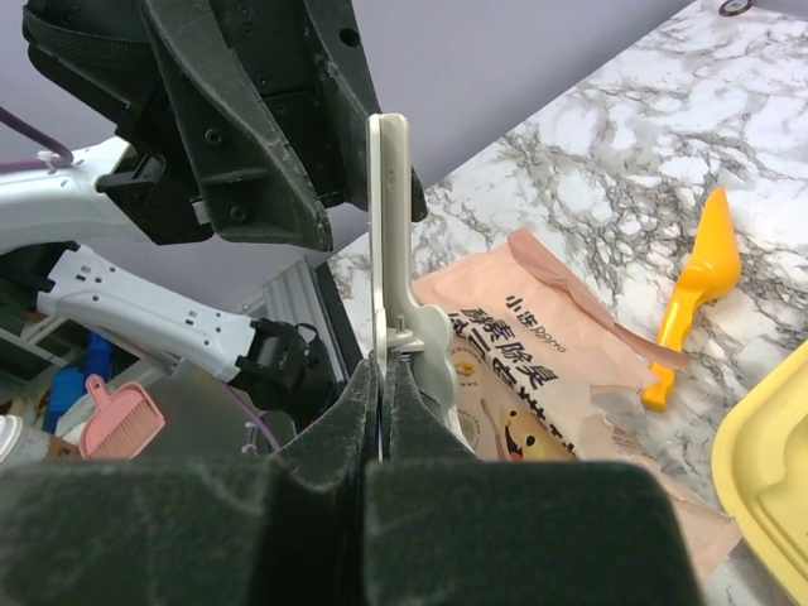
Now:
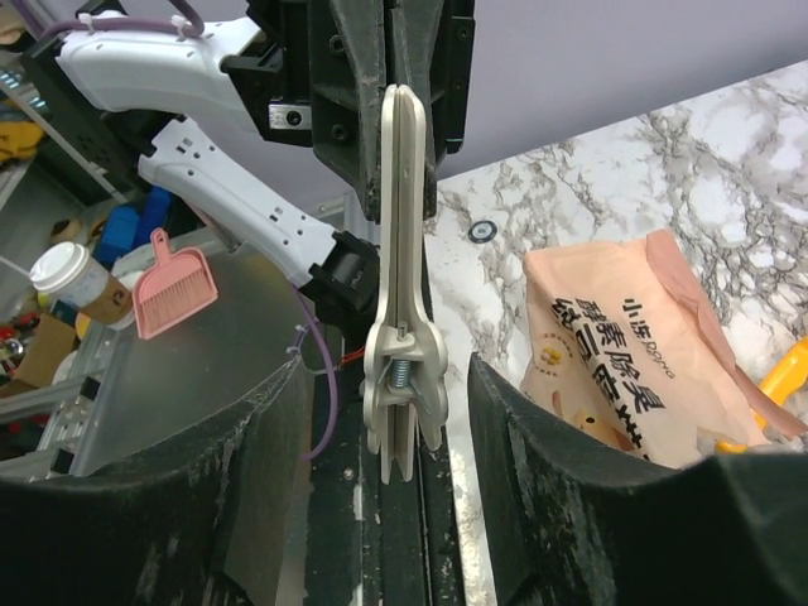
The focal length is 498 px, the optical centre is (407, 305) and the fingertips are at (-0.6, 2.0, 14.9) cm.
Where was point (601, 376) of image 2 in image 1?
[498, 369]
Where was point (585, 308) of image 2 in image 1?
[471, 316]
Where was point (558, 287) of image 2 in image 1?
[444, 304]
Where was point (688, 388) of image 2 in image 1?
[580, 356]
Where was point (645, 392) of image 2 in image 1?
[538, 369]
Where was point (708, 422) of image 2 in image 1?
[602, 378]
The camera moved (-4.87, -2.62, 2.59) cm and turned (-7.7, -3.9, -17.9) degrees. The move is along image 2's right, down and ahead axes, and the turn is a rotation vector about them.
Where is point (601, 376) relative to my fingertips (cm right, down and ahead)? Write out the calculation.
In image 1: (498, 369)
Lens distortion: small
Without the rotation = (498, 369) rotated by (7.7, 3.9, 17.9) degrees = (518, 333)
Disparity in x = 518 - 601 = -83 px
Pixels from centre = 518 - 407 = 111 px
Depth = (focal length × move right - pixels from centre × move ahead) / disparity = (498 × (-4.87) - 111 × 2.59) / (-83) = (-2425.26 - 287.49) / (-83) = -2712.75 / (-83) = 32.7 cm
Right of the camera = (x - centre x) × depth / focal length = (601 - 407) × 32.7 / 498 = 12.7 cm
Down from the camera = (y - centre y) × depth / focal length = (376 - 305) × 32.7 / 498 = 4.7 cm
From the fingertips = (right, down, depth) - fingertips = (12.7, 4.7, 32.7) - (-0.6, 2.0, 14.9) = (13.3, 2.7, 17.8) cm
Between the fingers? no
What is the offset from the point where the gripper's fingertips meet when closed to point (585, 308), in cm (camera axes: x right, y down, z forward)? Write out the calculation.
In image 1: (471, 316)
Lens distortion: small
Without the rotation = (471, 316) rotated by (7.7, 3.9, 17.9) degrees = (509, 274)
Disparity in x = 509 - 585 = -76 px
Pixels from centre = 509 - 407 = 102 px
Depth = (focal length × move right - pixels from centre × move ahead) / disparity = (498 × (-4.87) - 102 × 2.59) / (-76) = (-2425.26 - 264.18) / (-76) = -2689.44 / (-76) = 35.4 cm
Right of the camera = (x - centre x) × depth / focal length = (585 - 407) × 35.4 / 498 = 12.7 cm
Down from the camera = (y - centre y) × depth / focal length = (308 - 305) × 35.4 / 498 = 0.2 cm
From the fingertips = (right, down, depth) - fingertips = (12.7, 0.2, 35.4) - (-0.6, 2.0, 14.9) = (13.3, -1.8, 20.5) cm
Between the fingers? no
